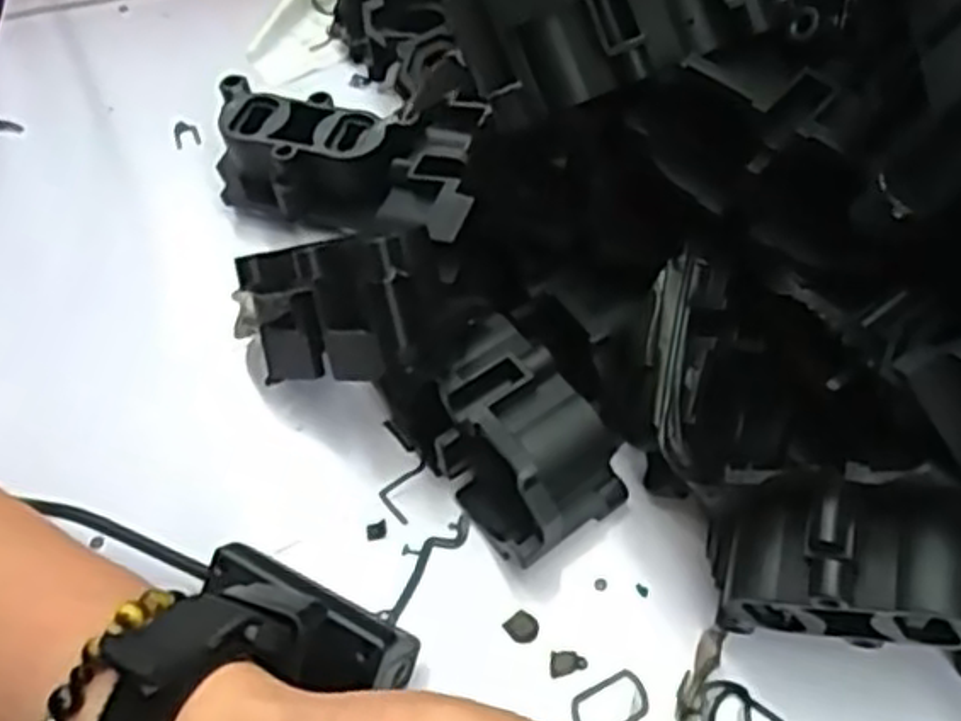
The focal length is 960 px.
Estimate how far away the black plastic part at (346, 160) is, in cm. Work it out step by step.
Opposite edges: (221, 139), (473, 199)
Real span ≈ 12.1 cm
Span in the image = √((473 - 221)² + (199 - 139)²) = 259 px
Distance = focal length · real span / span in the image = 960 · 12.1 / 259 = 44.8 cm
